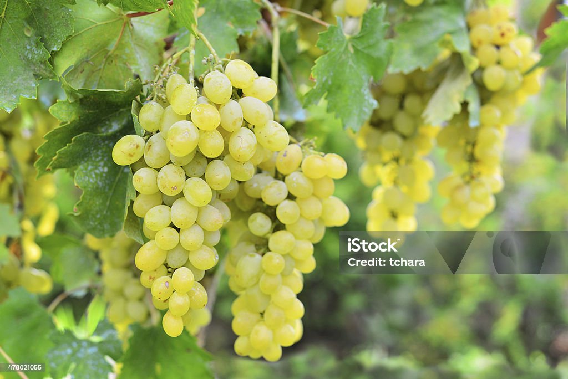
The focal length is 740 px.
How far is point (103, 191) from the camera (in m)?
0.524
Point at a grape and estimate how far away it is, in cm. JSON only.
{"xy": [156, 152], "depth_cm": 46.2}
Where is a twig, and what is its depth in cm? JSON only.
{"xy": [300, 14], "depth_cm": 61.3}
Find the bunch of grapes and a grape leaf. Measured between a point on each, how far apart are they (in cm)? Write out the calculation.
Bunch of grapes: pixel (194, 178), depth ≈ 46.2 cm
Grape leaf: pixel (351, 67), depth ≈ 59.2 cm
Difference across the image ≈ 14.3 cm
Depth difference = 59.2 − 46.2 = 13.0 cm
Total distance = √(difference across the image² + depth difference²) = √(14.3² + 13.0²) = 19.3 cm
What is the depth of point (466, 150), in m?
0.712
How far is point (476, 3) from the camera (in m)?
0.701
